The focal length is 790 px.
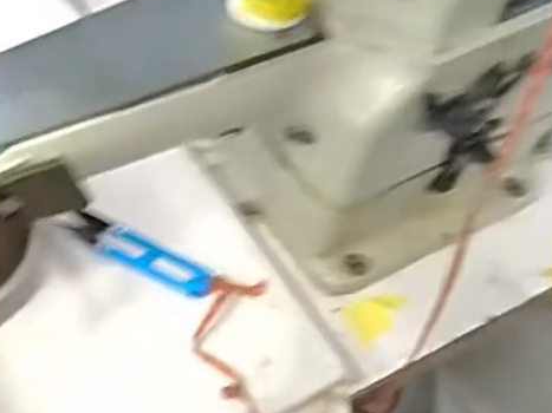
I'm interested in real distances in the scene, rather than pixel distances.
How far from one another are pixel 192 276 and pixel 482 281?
17.9 centimetres

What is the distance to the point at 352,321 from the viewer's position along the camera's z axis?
46.3 centimetres

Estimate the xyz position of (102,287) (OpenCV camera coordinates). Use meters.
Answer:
(-0.095, 0.044, 0.425)

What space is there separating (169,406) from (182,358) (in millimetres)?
27

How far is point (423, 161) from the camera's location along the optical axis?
451 mm

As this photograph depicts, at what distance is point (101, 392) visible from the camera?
1.294 feet

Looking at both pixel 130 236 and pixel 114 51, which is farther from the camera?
pixel 130 236

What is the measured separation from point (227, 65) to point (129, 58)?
0.140 feet

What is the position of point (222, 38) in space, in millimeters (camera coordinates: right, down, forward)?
(-25, -73, 359)

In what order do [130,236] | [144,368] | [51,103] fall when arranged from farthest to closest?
1. [130,236]
2. [144,368]
3. [51,103]

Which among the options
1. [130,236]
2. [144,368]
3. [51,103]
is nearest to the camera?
[51,103]

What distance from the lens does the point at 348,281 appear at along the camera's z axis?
1.561 feet

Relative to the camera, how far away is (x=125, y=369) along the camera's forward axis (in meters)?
0.401

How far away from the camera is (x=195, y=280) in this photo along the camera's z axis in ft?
1.415

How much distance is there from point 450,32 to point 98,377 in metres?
0.233

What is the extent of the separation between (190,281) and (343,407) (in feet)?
0.358

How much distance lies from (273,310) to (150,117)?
0.469 ft

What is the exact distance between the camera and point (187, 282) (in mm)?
430

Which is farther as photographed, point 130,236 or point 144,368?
point 130,236

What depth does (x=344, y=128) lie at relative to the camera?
397 millimetres

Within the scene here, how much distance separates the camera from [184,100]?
34.7cm

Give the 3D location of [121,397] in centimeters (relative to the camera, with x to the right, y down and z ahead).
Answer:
(-7.9, 9.8, 39.3)
